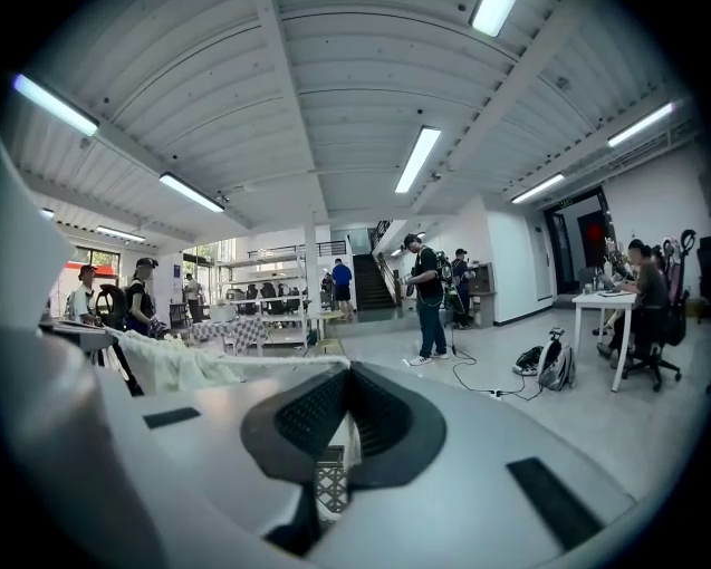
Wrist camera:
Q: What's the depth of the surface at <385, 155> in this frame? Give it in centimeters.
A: 200.1 cm from the camera.
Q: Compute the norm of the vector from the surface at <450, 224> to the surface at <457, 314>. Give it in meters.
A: My estimate is 2.313 m.
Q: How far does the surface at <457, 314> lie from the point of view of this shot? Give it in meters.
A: The camera is 3.384 m from the surface at <457, 314>.
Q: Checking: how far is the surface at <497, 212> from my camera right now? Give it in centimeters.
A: It's 288.5 cm away.
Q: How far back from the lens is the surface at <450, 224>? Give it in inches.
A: The camera is 156.0 in from the surface at <450, 224>.
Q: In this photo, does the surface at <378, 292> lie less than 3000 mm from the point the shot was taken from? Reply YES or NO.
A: NO.
